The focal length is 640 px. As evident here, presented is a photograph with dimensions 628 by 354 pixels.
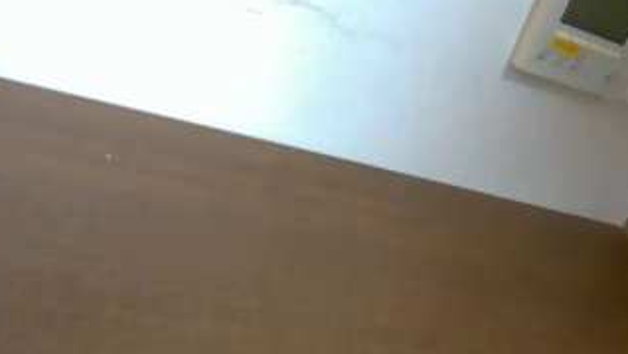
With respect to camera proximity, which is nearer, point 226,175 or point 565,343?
point 565,343

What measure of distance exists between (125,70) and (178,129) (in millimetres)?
66

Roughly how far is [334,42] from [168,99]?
0.520ft

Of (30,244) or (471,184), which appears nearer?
(30,244)

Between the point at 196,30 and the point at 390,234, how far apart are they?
0.242 meters

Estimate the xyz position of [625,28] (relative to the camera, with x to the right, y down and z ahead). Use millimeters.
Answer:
(314, -151, 623)

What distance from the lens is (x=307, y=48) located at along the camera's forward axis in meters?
0.605

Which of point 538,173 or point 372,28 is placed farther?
point 538,173

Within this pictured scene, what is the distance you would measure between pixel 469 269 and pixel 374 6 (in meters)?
0.252

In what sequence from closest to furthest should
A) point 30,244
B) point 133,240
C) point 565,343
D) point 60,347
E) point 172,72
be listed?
point 60,347 → point 30,244 → point 133,240 → point 565,343 → point 172,72

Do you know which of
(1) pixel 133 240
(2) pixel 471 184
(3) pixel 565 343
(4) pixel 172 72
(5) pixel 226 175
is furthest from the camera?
(2) pixel 471 184

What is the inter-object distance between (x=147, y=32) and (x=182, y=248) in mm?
227

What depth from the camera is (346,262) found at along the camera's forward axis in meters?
0.487

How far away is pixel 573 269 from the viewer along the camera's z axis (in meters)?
0.598

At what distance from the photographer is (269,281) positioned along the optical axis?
0.434m

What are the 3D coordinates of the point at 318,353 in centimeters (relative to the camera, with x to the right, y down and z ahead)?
(0.4, 10.6, 38.3)

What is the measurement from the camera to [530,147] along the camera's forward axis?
682 millimetres

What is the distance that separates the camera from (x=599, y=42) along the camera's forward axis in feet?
2.056

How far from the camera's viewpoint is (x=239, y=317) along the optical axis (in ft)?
1.285

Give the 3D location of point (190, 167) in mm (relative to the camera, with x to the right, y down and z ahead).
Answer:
(-97, -6, 547)

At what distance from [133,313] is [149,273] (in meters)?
0.039

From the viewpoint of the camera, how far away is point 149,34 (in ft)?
1.921

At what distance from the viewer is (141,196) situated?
483mm
